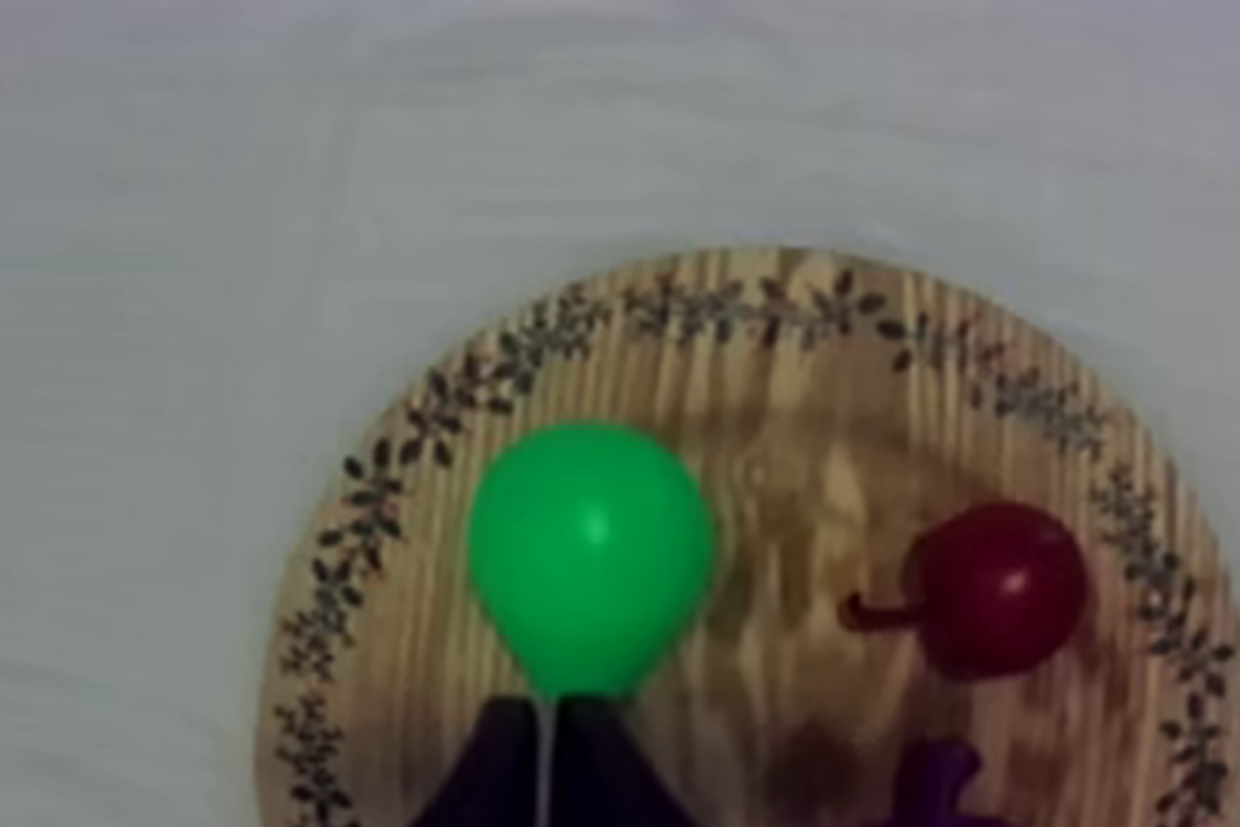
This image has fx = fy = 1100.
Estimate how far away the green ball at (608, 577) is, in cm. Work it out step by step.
Physical span ≈ 7.2 cm
Endpoints: (529, 436), (655, 661)
Span in pixels = √((655 - 529)² + (661 - 436)²) = 258 px
Distance from the camera = focal length × physical span / span in pixels = 1100 × 7.2 / 258 = 30.7 cm
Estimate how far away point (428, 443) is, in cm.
35.4
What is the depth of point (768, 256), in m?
0.336
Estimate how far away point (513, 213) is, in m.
0.365
